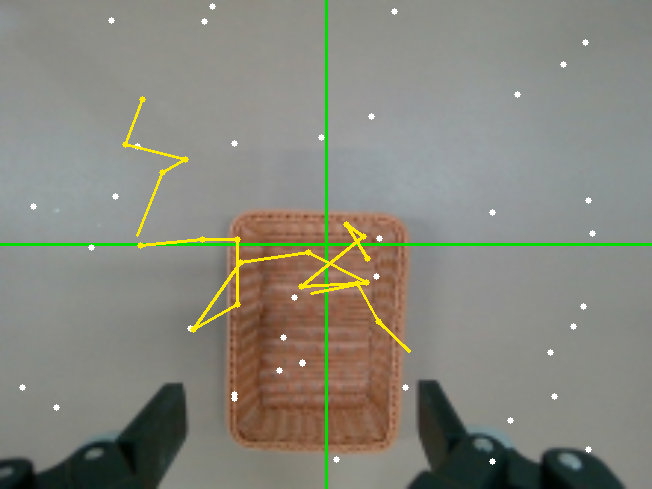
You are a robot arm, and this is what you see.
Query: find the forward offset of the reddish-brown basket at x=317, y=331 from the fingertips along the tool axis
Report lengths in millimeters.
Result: 424 millimeters
